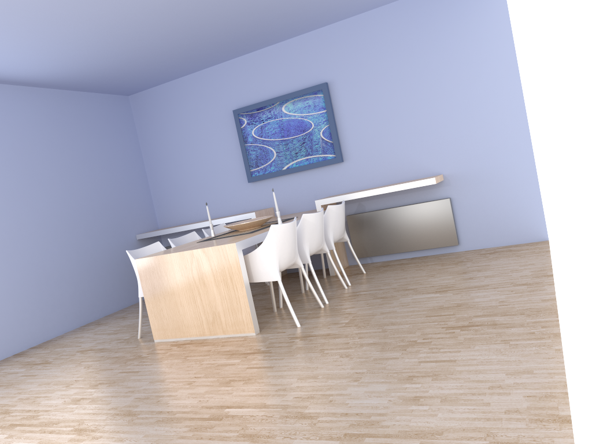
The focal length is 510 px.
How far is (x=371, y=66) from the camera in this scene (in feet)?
18.2

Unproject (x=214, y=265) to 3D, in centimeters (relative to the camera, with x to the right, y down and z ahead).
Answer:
(-62, 33, 393)

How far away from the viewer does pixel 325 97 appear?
5.73m

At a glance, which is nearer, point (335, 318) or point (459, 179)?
point (335, 318)

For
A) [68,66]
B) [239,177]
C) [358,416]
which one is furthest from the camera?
[239,177]

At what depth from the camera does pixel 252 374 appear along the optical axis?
3.05 meters

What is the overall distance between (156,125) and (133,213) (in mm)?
1215

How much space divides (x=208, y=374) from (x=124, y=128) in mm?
4559

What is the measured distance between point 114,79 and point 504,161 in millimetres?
4447

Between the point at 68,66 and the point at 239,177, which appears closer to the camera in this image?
the point at 68,66

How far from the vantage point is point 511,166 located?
16.7 feet

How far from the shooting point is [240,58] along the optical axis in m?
6.17

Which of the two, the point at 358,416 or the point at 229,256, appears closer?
the point at 358,416

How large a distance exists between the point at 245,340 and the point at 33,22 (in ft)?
9.67

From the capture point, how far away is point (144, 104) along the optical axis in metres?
6.88

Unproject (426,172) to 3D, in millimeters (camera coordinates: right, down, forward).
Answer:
(1389, -527, 5462)

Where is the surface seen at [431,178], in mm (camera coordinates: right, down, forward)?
(1321, -420, 4995)

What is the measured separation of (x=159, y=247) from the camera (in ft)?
16.0

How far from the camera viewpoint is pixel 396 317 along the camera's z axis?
3587 millimetres

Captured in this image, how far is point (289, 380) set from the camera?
9.30 ft

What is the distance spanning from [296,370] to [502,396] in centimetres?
118

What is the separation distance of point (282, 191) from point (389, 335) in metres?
3.25

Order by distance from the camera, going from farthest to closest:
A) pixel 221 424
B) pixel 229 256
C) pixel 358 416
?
pixel 229 256 > pixel 221 424 > pixel 358 416
